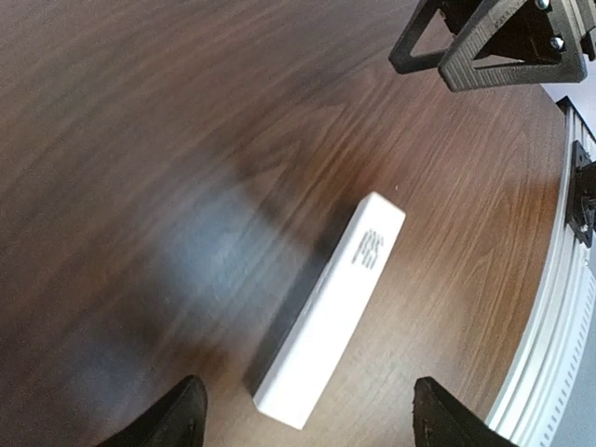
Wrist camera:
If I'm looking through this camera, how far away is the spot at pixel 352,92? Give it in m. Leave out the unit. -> 0.25
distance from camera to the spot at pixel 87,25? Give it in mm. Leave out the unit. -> 199
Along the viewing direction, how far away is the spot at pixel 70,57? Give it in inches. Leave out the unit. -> 7
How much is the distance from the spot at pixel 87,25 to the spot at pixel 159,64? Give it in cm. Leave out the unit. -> 10
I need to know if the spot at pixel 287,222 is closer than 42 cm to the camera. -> Yes.
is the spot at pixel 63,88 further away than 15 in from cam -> No.
